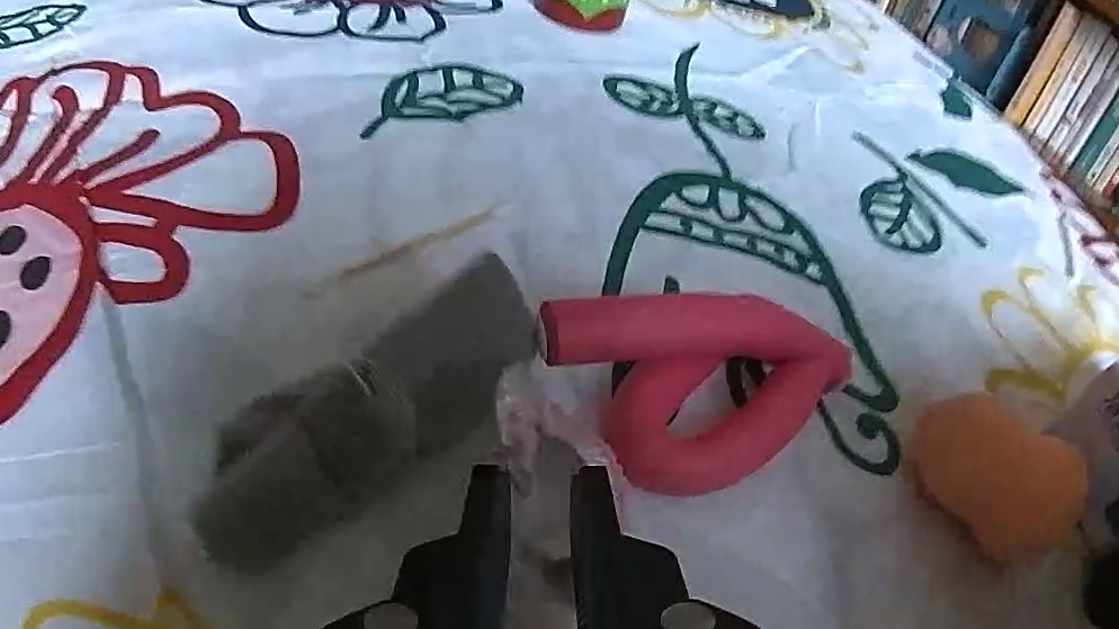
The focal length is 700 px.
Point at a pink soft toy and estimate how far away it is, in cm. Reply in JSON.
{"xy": [676, 338], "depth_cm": 15.5}
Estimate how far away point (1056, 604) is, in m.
0.153
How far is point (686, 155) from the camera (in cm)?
25.2
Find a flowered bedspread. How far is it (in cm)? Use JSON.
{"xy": [150, 170], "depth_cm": 18.5}
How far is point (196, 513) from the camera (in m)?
0.109
